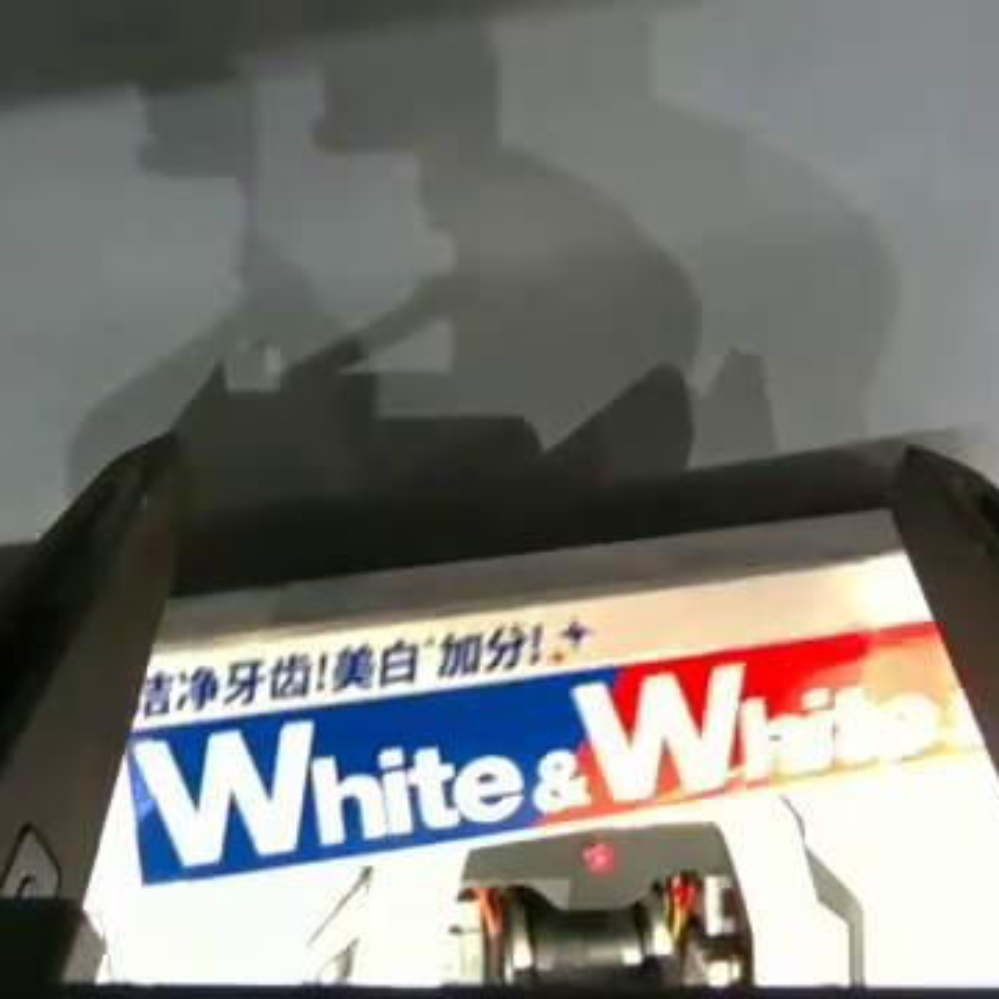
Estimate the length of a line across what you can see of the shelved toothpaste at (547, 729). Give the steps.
Physical size ≈ 2.5 cm
Endpoints: (540, 675), (561, 821)
Size in pixels = √((561 − 540)² + (821 − 675)²) = 148 px
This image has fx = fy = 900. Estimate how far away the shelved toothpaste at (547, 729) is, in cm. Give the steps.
Depth = focal length × physical size / size in pixels = 900 × 2.5 / 148 = 15.2 cm
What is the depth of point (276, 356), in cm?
18.2
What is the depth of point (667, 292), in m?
0.187
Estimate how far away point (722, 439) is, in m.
0.193
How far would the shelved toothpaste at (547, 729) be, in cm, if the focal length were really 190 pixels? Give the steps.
Depth = focal length × physical size / size in pixels = 190 × 2.5 / 148 = 3.2 cm
